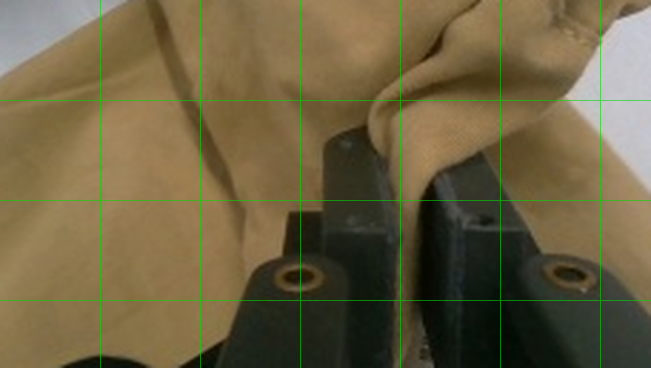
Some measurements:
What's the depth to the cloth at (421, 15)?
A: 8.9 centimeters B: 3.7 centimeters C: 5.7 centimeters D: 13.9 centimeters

A

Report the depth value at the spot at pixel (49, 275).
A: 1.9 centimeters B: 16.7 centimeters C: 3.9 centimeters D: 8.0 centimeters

B

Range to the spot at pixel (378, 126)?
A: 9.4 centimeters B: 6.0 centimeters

A

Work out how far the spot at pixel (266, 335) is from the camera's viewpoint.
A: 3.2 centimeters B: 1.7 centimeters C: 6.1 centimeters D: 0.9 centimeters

C

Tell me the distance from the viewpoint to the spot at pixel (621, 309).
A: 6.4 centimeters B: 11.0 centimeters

A

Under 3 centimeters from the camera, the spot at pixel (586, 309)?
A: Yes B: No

B

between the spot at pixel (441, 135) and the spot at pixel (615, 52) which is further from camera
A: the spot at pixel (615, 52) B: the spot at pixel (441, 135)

A

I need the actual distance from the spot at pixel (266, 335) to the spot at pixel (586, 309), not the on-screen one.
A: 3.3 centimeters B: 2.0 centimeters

A

